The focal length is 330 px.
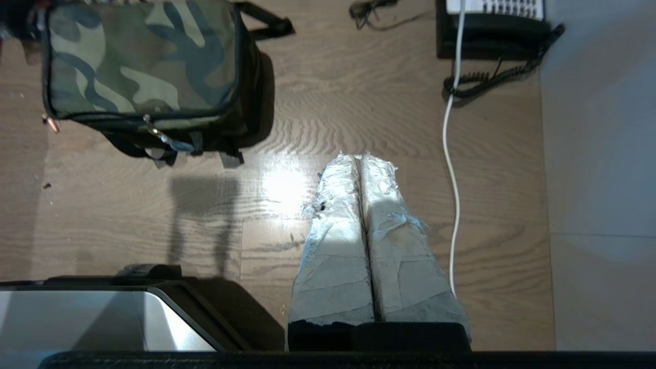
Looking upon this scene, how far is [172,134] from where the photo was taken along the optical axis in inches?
22.20

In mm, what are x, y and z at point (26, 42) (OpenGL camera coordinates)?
(-662, 312, -716)

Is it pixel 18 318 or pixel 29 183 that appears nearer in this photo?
pixel 18 318

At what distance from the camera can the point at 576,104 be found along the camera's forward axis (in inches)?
22.67

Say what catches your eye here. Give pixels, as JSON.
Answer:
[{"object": "white cable", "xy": [450, 168]}]

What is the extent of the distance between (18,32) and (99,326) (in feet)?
2.325

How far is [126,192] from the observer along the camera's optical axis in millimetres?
670

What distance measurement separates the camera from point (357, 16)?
0.708 meters

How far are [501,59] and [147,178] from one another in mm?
765

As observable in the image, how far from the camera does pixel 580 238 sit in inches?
22.23

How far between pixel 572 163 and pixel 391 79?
37.0cm

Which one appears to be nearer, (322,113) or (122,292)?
(122,292)

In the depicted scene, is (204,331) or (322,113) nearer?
(204,331)

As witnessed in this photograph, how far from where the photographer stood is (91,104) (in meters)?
0.522

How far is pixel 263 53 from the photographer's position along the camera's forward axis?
0.702 m

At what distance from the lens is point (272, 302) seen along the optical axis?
25.37 inches

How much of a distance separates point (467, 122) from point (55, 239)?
2.855 feet

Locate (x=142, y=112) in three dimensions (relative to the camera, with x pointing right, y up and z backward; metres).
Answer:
(-0.296, 0.116, -0.519)
